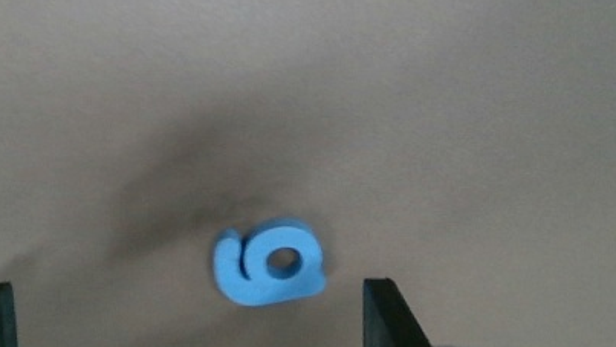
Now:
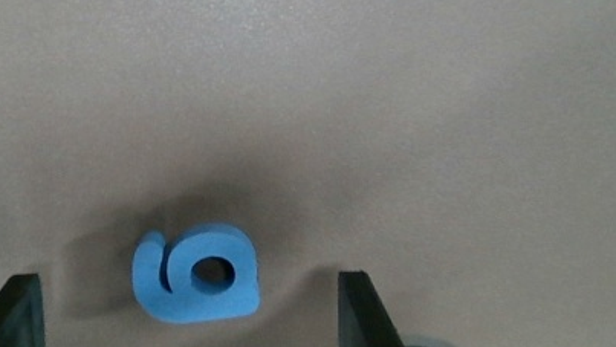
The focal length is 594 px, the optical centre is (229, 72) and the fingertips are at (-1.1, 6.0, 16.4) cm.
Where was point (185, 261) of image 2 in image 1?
[260, 253]
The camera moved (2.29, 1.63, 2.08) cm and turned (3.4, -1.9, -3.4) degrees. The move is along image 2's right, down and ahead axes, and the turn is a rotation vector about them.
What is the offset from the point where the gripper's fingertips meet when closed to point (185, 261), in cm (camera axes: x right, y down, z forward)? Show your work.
Match in image 1: (260, 253)
Lens distortion: small
With the camera's turn undone = (260, 253) rotated by (-3.4, 1.9, 3.4) degrees = (269, 295)
Shift in x = 269 - 185 = 84 px
Pixels from centre = 269 - 229 = 40 px
Depth = (focal length * move right - pixels from centre * move ahead) / shift = (594 * 2.29 - 40 * 2.08) / 84 = (1360.26 - 83.2) / 84 = 1277.06 / 84 = 15.2 cm
Right of the camera = (x - centre x) * depth / focal length = (185 - 229) * 15.2 / 594 = -1.1 cm
Down from the camera = (y - centre y) * depth / focal length = (261 - 72) * 15.2 / 594 = 4.8 cm
Offset = (right, down, depth) - fingertips = (-1.1, 4.8, 15.2) - (-1.1, 6.0, 16.4) = (0.0, -1.2, -1.2) cm
Between the fingers? maybe
